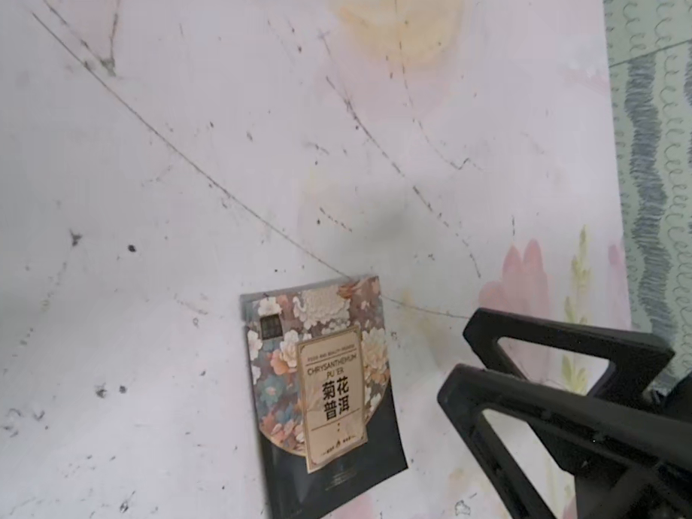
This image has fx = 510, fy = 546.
How far away does the point at (520, 485) sit from the point where this was shot?
16.1 centimetres
How far away does the point at (220, 360) sit from the point where this was shot?
17.8 centimetres
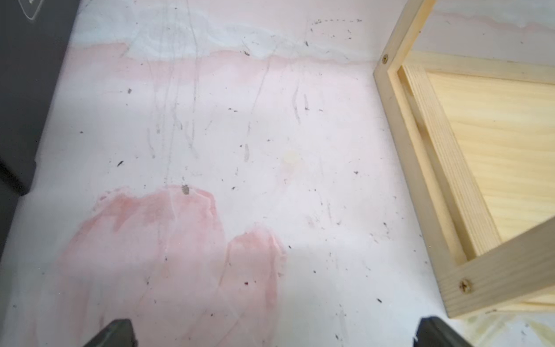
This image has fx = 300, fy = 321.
How far away does the point at (445, 243) sit from the point where this was shot?
16.2 centimetres
How far away does the point at (438, 74) sit from the point where this was shot?
23.0 centimetres
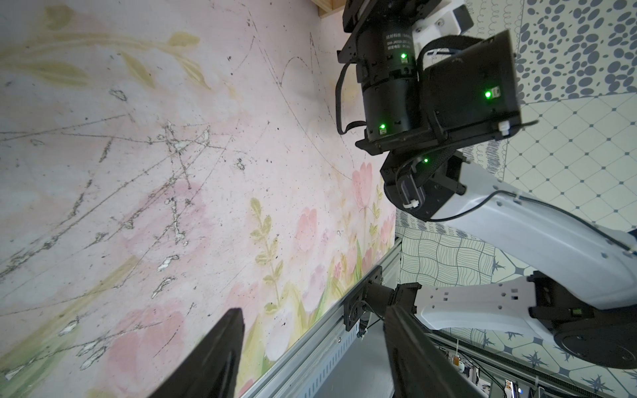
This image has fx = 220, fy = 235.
How far away does the point at (301, 119) sit from the point where this was shot?
31.9 centimetres
How far away does the point at (328, 89) sit from the point where this was shot?
36.6 centimetres
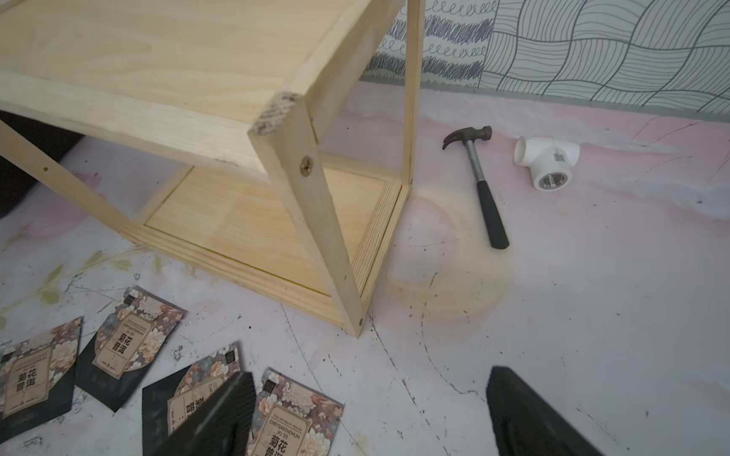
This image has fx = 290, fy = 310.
How far away does the point at (658, 250) sit from the point where this was shot?
28.8 centimetres
How far away does the point at (501, 199) sit from the point where this was shot?
33.5 centimetres
